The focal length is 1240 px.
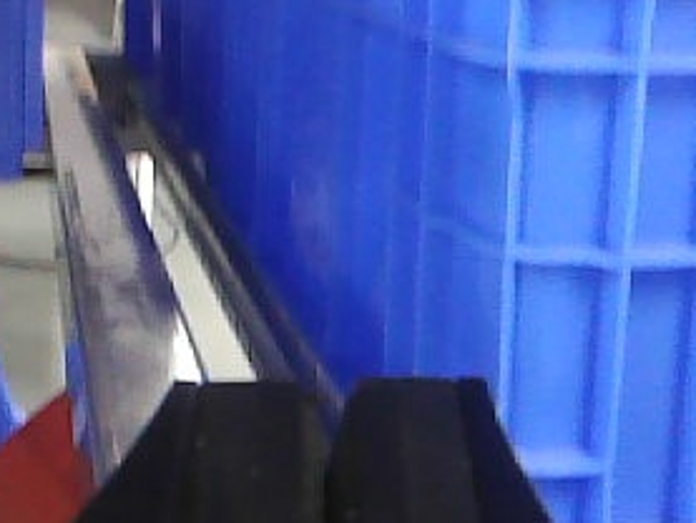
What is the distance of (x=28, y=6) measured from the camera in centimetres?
68.0

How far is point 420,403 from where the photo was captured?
0.110 metres

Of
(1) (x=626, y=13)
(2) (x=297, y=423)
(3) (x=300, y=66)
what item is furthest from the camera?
(3) (x=300, y=66)

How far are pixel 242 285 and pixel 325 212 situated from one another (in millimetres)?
105

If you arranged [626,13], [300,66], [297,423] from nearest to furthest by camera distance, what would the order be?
[297,423] < [626,13] < [300,66]

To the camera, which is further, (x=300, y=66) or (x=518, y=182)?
(x=300, y=66)

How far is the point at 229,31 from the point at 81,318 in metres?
0.174

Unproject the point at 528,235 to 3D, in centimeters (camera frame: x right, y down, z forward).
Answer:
(4.4, -0.7, 31.0)

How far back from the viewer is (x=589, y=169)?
0.998 ft

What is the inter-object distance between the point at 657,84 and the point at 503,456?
0.214 meters

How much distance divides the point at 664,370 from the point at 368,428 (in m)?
0.239

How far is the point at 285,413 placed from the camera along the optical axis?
0.347 feet

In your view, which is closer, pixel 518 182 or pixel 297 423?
pixel 297 423

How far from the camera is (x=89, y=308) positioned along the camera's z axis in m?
0.478

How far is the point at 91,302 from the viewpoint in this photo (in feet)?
1.582

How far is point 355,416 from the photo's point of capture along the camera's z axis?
0.108m

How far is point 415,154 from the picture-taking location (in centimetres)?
34.2

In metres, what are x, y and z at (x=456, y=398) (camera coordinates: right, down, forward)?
(0.009, 0.012, 0.111)

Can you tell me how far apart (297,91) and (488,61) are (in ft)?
0.596

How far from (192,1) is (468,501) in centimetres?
60.5

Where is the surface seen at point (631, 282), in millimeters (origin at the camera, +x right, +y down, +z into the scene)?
(71, 5, 319)

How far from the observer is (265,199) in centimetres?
53.3

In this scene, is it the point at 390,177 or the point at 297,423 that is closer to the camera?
the point at 297,423
